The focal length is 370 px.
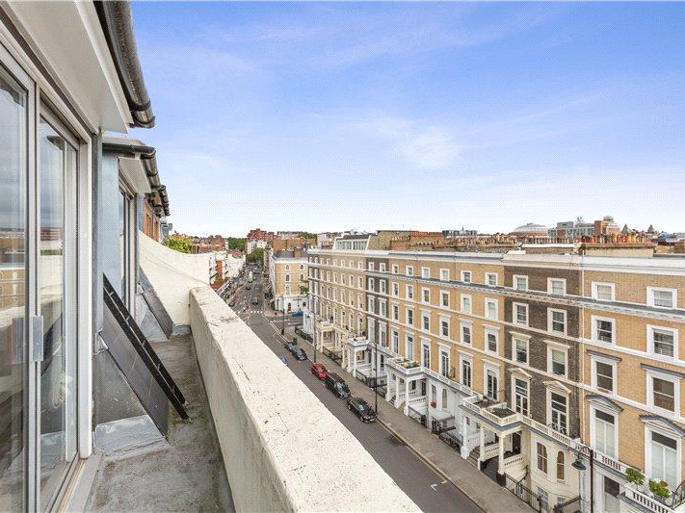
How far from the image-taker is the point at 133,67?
84.9 inches

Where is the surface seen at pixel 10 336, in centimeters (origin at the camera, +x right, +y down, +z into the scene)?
(-147, 35, 159)

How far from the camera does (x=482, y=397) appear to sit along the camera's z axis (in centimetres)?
1925

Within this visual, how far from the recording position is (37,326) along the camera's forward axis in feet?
5.71

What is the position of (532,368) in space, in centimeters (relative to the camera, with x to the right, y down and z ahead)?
(838, 496, 1690)

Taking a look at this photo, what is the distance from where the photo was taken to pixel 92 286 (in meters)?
2.76

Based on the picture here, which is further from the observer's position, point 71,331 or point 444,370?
point 444,370

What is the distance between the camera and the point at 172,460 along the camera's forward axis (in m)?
2.67

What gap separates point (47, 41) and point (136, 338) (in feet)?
9.54

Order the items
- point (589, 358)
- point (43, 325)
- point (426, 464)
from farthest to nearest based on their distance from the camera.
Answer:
point (426, 464)
point (589, 358)
point (43, 325)

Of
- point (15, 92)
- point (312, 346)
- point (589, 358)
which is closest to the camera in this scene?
point (15, 92)

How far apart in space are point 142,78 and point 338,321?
3343cm

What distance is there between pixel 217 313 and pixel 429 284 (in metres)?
20.1

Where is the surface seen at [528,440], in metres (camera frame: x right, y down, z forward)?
(8.30, 8.25, 17.06)

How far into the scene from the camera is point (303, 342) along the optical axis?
39.4m

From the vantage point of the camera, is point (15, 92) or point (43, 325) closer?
point (15, 92)

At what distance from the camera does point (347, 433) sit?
5.66 feet

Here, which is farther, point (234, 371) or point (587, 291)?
point (587, 291)

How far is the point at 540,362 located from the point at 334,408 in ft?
41.0

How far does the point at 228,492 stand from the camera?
241cm

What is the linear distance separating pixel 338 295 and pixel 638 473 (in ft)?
80.7

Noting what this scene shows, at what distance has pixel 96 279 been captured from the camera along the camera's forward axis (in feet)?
9.38

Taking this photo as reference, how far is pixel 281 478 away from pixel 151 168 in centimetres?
590
